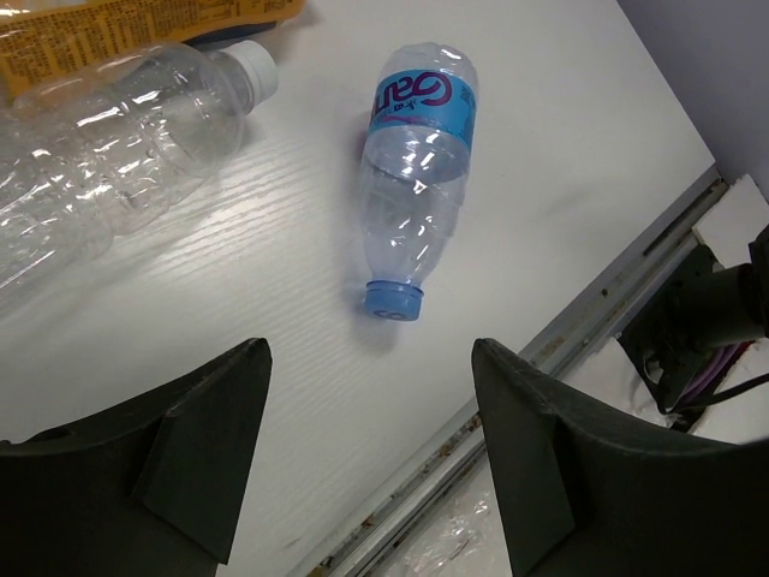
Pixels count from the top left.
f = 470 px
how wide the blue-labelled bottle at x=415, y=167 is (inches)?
2.3 inches
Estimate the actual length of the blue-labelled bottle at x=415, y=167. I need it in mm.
160 millimeters
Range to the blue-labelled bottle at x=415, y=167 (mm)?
258 millimeters
